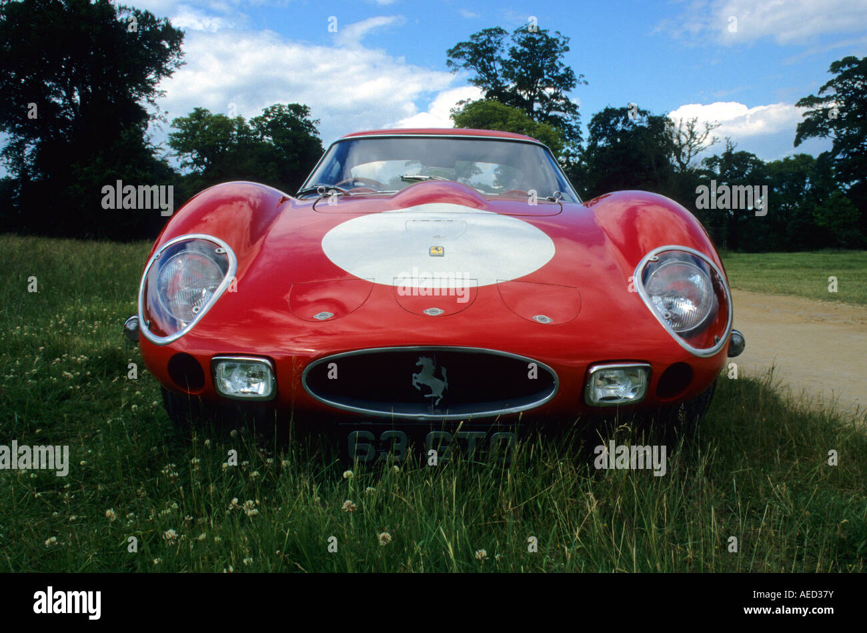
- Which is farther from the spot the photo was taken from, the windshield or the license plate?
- the windshield
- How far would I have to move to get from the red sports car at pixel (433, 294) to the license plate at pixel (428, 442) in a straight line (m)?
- ~0.4 metres
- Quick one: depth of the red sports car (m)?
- ~2.0 metres
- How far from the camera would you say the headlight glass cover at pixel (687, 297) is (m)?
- ~2.0 metres
